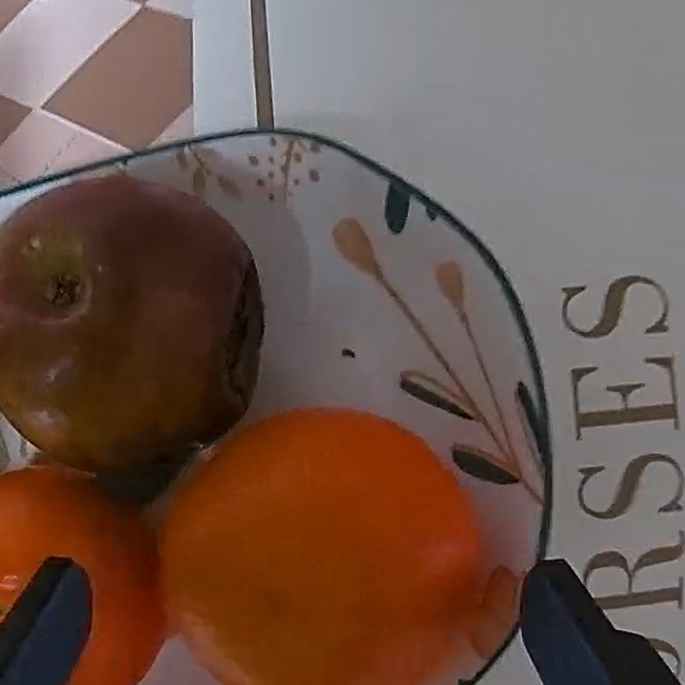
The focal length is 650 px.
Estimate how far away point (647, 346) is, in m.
0.150
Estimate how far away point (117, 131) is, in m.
0.191
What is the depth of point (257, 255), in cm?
16.4
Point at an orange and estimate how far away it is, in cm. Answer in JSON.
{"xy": [321, 560], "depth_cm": 10.9}
